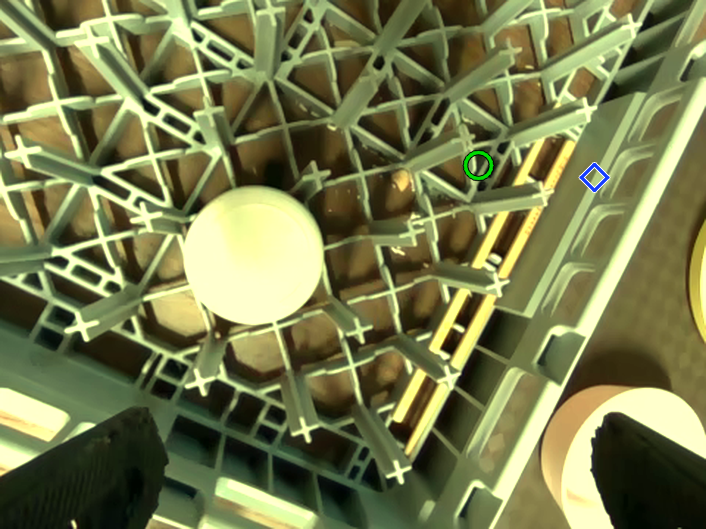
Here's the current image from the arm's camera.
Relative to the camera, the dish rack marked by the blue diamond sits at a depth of 0.295 m.
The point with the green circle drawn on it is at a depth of 0.321 m.
